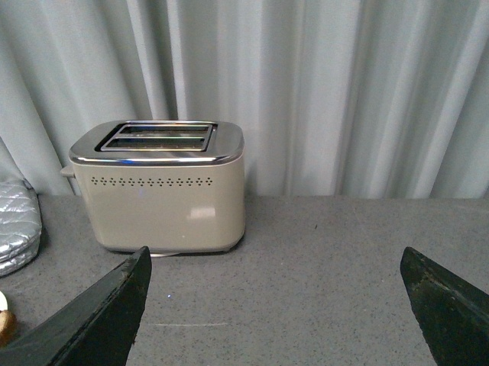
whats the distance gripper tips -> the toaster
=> about 13 inches
